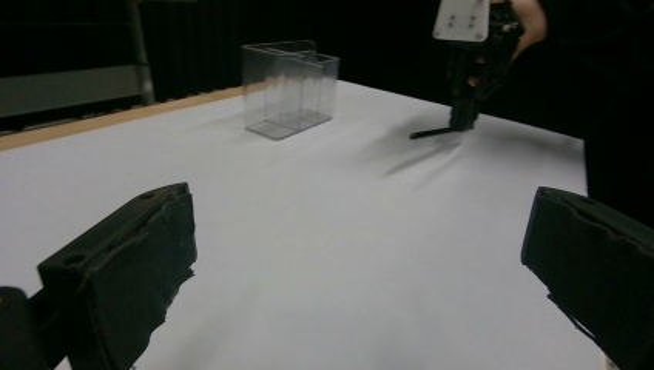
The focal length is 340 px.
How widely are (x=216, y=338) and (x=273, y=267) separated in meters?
0.060

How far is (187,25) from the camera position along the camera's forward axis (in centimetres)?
193.7

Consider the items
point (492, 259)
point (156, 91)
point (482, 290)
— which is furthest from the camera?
point (156, 91)

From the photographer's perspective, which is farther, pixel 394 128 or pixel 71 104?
pixel 71 104

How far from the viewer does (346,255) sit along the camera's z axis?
243mm

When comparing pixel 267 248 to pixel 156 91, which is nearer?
pixel 267 248

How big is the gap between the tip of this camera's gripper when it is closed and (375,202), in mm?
199

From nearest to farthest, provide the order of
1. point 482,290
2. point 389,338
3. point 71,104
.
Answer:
point 389,338
point 482,290
point 71,104

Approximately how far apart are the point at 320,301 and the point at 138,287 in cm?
15.1

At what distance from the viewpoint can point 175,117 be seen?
1.473ft

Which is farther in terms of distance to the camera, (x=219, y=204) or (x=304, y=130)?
(x=304, y=130)

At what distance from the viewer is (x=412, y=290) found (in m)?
0.219

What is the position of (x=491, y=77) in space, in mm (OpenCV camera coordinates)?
(183, -120, 372)

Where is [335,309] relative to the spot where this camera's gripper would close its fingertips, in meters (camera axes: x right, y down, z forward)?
(-0.005, 0.067, 0.087)

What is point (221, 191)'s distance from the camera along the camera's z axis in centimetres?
30.2

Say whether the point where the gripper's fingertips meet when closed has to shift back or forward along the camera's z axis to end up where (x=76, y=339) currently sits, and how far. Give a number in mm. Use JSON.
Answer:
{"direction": "back", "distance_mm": 57}

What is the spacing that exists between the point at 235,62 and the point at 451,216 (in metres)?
2.216

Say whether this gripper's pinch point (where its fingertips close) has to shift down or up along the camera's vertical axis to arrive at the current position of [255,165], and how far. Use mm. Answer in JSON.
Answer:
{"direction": "up", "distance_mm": 28}

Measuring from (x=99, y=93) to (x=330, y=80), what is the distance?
5.405 ft

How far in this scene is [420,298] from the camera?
214 mm

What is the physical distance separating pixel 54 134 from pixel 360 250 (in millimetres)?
420

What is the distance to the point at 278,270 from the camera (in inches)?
8.82

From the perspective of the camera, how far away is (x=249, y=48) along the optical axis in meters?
0.380

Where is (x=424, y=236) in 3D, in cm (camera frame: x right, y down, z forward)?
(7.9, 4.1, 27.1)

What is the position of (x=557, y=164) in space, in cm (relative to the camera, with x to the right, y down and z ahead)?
(29.8, -2.8, 42.9)

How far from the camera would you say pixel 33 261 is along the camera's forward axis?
211 millimetres

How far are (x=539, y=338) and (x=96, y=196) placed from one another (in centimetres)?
33.9
